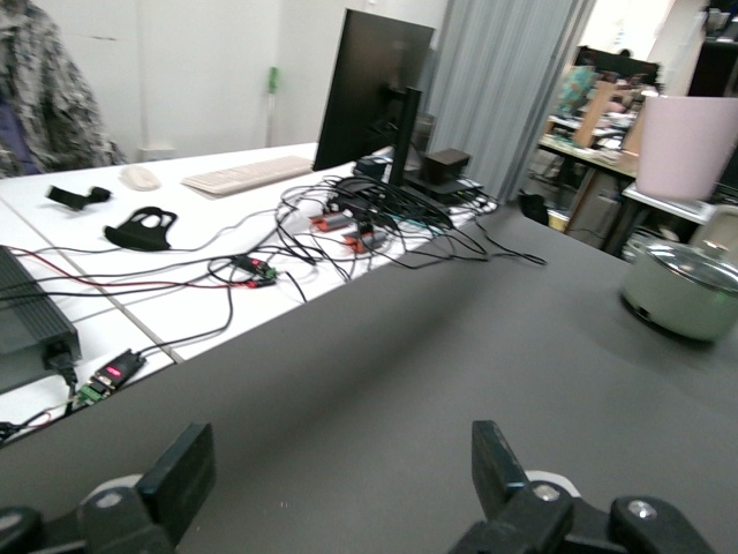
Please tell me the depth of the point at x=53, y=502 as seen from the camera.
A: 0.627m B: 0.916m C: 0.430m
C
Which has the lower depth value, the point at x=375, y=336 or the point at x=185, y=384?
A: the point at x=185, y=384 B: the point at x=375, y=336
A
Calculate the distance from the point at x=375, y=336 to the point at x=411, y=237.
A: 0.422m B: 0.875m
A
nearer the camera? the point at x=411, y=237 or the point at x=321, y=46
A: the point at x=411, y=237 B: the point at x=321, y=46
A
How far away does the point at x=140, y=92 sit from the point where this was shot?
A: 3.357m B: 5.498m C: 2.050m
C
Can you tell how far the point at x=21, y=115 is from the camera?
A: 1.939m B: 0.760m C: 0.476m D: 1.214m
D
